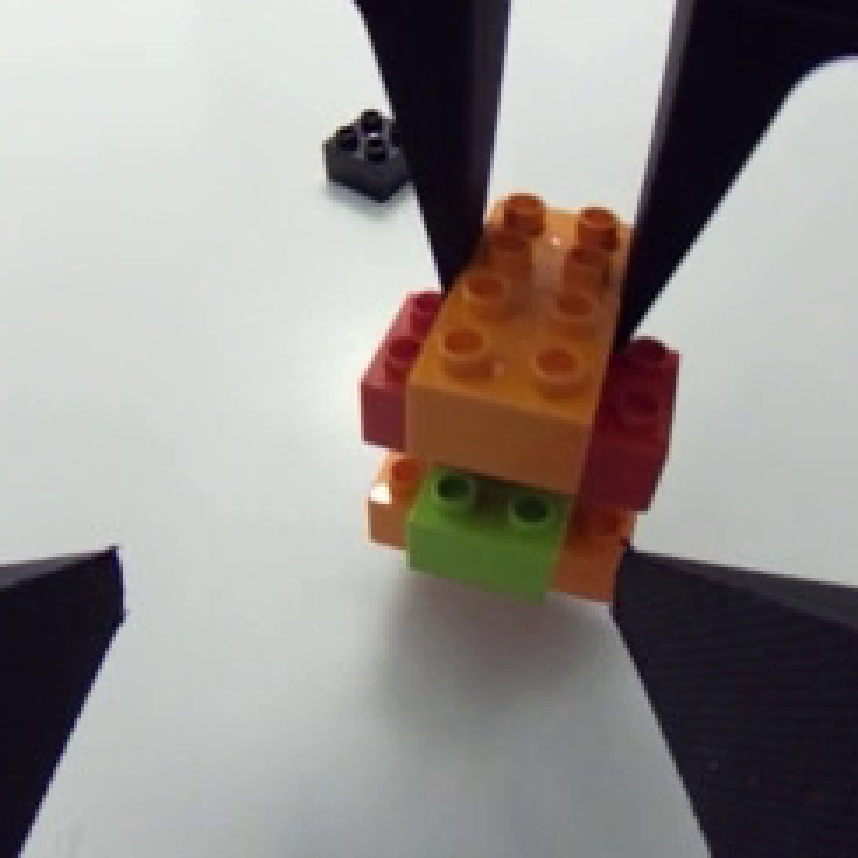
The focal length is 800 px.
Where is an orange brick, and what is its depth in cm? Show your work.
Position in the image: (506, 383)
Edge pixels: (441, 319), (608, 358)
Size in pixels = sqrt((608 - 441)^2 + (358 - 319)^2) = 171 px
True size ≈ 3.0 cm
Depth = focal length * true size / size in pixels = 800 * 3.0 / 171 = 14.0 cm
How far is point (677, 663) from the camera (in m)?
0.09
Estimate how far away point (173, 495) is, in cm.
24.6
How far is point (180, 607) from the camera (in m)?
0.22
